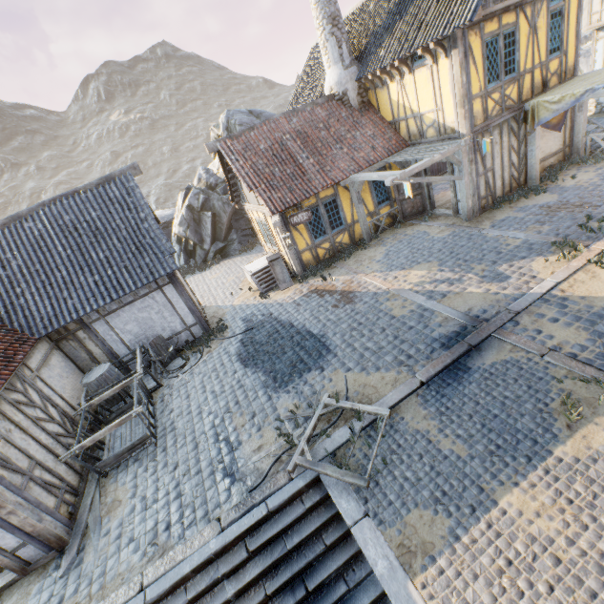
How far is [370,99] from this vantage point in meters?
13.1

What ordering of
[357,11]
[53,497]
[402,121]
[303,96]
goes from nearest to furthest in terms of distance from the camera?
[53,497], [402,121], [357,11], [303,96]

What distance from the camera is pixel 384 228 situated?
45.1ft

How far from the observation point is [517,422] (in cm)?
508

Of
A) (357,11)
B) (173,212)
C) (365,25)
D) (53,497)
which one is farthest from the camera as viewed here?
(173,212)

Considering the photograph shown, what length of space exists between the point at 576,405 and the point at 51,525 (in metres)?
9.77

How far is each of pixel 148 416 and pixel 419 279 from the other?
8.95m

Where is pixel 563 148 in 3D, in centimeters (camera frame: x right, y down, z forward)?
(1070, -628, 1244)

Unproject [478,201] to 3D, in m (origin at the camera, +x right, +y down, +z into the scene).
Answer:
(6.62, -3.76, 11.42)

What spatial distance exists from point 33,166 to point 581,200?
91665mm

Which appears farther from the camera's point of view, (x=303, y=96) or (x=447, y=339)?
(x=303, y=96)

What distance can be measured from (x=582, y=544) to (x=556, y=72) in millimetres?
14562

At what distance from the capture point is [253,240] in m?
19.8

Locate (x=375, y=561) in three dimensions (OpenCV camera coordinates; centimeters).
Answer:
(102, 361, 424)

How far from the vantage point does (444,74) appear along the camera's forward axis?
984cm

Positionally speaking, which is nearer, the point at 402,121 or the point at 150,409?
the point at 150,409

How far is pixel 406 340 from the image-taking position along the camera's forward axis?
24.9ft

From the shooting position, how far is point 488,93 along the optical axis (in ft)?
32.8

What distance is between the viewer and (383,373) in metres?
6.96

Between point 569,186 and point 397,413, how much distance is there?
11.3 m

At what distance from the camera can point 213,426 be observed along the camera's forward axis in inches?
297

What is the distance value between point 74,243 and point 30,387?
14.3 feet

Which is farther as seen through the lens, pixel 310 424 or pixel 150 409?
pixel 150 409
